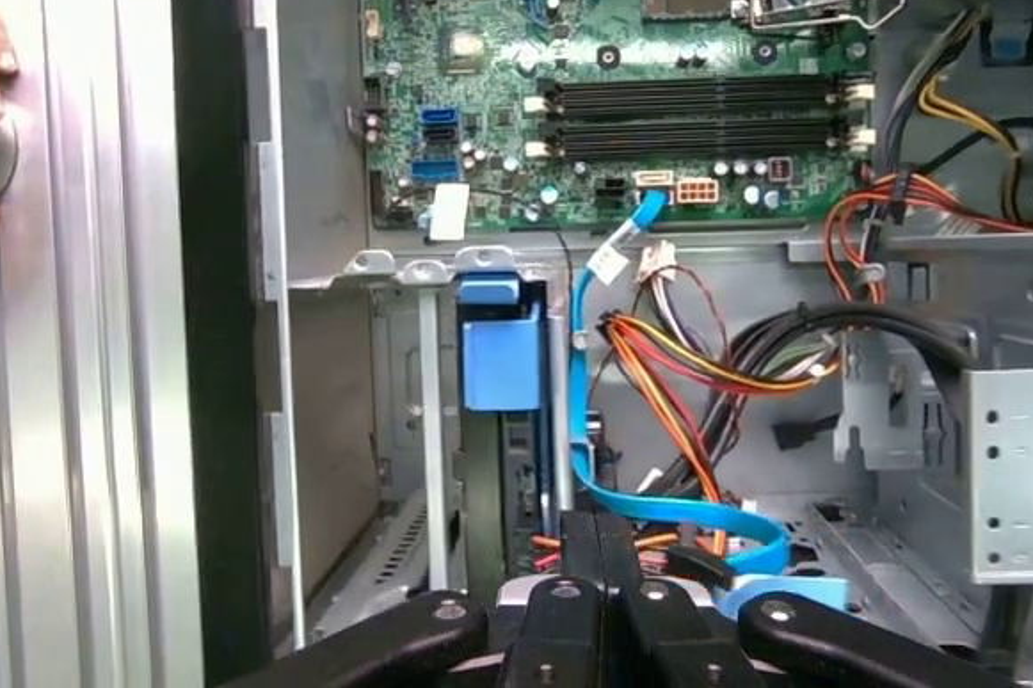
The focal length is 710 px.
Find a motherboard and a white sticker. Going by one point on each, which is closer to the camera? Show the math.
Motherboard: pixel (576, 48), depth: about 34.2 cm
White sticker: pixel (450, 203), depth: about 28.8 cm
Comparison: 28.8 < 34.2
Closer to the camera: white sticker
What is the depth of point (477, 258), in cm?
20.4
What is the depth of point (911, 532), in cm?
31.0
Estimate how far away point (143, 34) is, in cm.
36.9
